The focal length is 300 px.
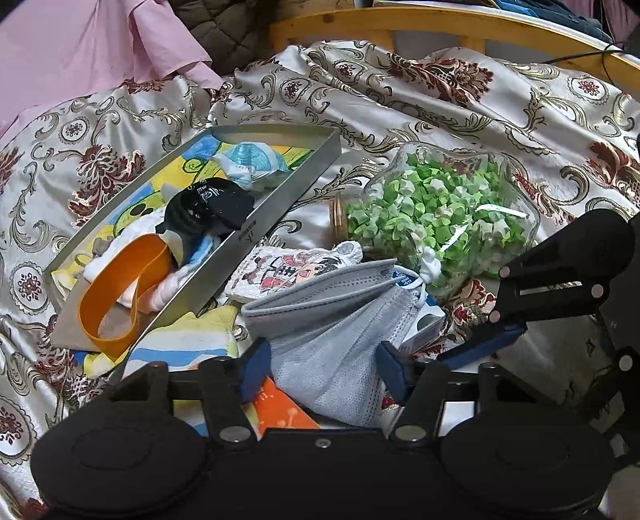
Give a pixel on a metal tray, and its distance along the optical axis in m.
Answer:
[276, 199], 0.269 m

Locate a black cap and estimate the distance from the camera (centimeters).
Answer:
(208, 208), 23.0 centimeters

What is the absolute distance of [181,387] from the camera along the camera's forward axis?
0.086 metres

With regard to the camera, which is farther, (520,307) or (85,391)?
(85,391)

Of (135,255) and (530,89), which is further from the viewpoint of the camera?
(530,89)

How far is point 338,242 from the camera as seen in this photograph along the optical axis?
22.9 cm

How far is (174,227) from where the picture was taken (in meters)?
0.216

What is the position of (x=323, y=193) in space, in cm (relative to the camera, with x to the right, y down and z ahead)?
(-0.1, -8.9, 31.0)

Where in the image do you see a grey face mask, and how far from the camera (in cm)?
(331, 320), 16.4 cm

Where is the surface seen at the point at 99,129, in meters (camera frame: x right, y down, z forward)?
(-0.379, -0.251, 0.352)

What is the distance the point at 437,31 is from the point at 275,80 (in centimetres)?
32.7

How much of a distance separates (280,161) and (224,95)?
0.397m

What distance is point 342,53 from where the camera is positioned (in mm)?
427

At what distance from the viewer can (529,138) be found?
264 mm

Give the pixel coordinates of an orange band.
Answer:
[119, 288]

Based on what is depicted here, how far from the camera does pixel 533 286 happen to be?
134mm

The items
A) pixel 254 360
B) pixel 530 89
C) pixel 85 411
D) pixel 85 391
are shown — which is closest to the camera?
pixel 85 411

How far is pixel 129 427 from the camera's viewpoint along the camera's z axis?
51mm

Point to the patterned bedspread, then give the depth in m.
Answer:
[459,104], 0.321 m

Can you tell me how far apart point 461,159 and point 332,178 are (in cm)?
14.3

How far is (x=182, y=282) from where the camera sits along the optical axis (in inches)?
8.24

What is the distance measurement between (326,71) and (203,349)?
50.7 centimetres
